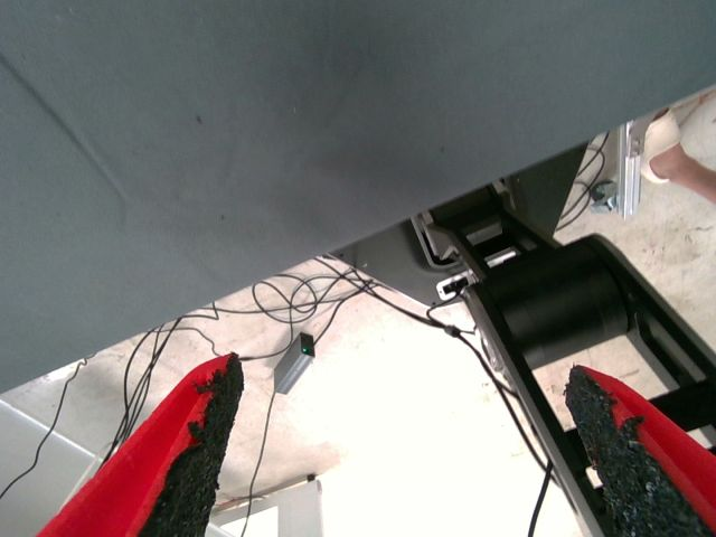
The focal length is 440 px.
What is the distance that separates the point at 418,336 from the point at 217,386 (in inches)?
57.99

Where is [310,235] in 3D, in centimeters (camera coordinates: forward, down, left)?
(21.5, -1.8, 2.7)

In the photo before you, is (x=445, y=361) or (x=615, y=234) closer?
(x=615, y=234)

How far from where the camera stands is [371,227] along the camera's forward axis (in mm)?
218

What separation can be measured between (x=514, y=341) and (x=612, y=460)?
39.4cm

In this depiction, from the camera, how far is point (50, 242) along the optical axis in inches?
7.67

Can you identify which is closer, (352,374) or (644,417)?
(644,417)

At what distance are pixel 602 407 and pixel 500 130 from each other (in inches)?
5.88

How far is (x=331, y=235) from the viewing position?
217mm

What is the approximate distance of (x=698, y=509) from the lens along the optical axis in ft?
0.20

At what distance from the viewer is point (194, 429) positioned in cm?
7.1

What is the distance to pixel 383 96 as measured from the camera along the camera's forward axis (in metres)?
0.18

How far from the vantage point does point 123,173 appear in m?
0.18

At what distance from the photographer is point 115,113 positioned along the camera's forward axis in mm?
168

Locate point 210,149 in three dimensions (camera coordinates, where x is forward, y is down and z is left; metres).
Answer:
(0.182, -0.052, 0.065)

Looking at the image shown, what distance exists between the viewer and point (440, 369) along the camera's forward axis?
1646 mm

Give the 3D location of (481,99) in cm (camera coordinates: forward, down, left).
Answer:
(18.9, -7.6, -5.1)

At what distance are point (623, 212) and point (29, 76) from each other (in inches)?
53.71

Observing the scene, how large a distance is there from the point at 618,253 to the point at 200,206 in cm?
44.4

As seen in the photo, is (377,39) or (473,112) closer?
(377,39)

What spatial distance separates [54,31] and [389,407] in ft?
5.65

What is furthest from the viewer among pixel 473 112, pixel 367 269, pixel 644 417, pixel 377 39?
pixel 367 269

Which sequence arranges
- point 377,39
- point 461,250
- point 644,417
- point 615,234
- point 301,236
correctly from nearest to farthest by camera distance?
point 644,417
point 377,39
point 301,236
point 461,250
point 615,234
